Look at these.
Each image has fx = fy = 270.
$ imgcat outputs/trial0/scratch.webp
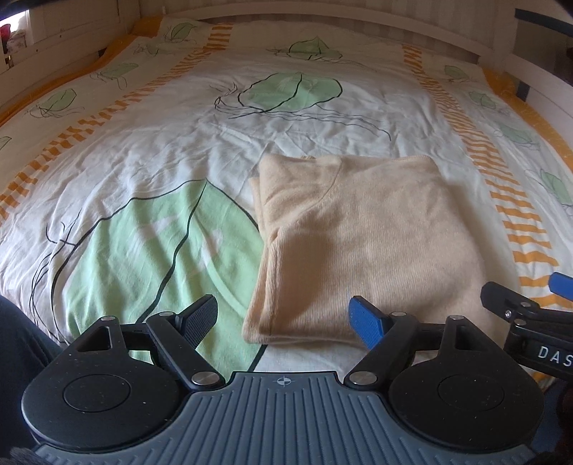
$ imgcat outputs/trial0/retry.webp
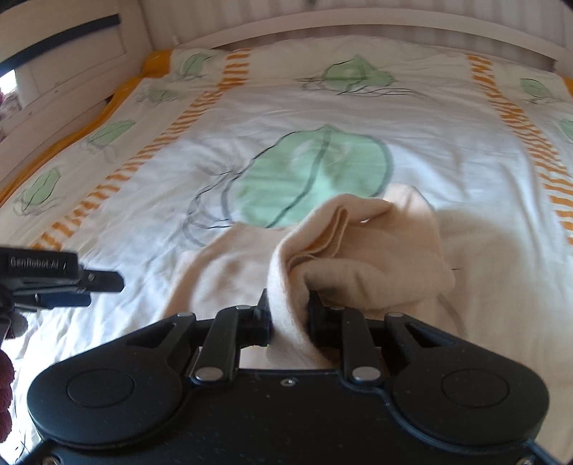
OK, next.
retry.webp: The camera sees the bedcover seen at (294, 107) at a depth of 0.563 m.
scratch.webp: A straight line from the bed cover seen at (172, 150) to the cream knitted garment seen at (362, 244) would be 0.311 m long.
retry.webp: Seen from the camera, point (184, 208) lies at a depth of 0.379 m.
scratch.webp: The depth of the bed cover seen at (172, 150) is 0.359 m.
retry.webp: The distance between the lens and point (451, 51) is 0.603 m.
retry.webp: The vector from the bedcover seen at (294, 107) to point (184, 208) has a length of 0.354 m.
